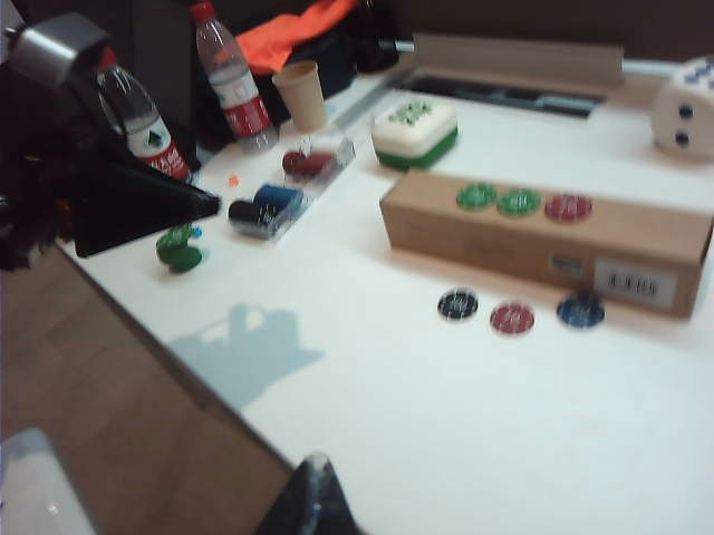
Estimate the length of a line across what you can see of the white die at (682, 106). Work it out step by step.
Physical span ~ 9.3 cm
Edge pixels: (682, 66), (682, 154)
Span in the image = 154 - 66 = 88 px
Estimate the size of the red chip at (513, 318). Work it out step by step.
Physical span ~ 3.8 cm
Edge pixels: (490, 318), (533, 318)
Span in the image = 533 - 490 = 43 px
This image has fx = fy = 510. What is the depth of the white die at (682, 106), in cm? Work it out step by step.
Distance = focal length * physical span / span in the image = 510 * 9.3 / 88 = 53.9 cm
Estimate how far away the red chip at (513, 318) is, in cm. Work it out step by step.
Distance = focal length * physical span / span in the image = 510 * 3.8 / 43 = 45.1 cm
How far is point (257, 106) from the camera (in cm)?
79.1
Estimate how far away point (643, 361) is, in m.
0.400
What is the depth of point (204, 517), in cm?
120.6
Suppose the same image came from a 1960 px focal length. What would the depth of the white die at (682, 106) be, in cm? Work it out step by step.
Distance = focal length * physical span / span in the image = 1960 * 9.3 / 88 = 207.1 cm
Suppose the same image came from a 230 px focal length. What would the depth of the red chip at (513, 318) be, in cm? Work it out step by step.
Distance = focal length * physical span / span in the image = 230 * 3.8 / 43 = 20.3 cm
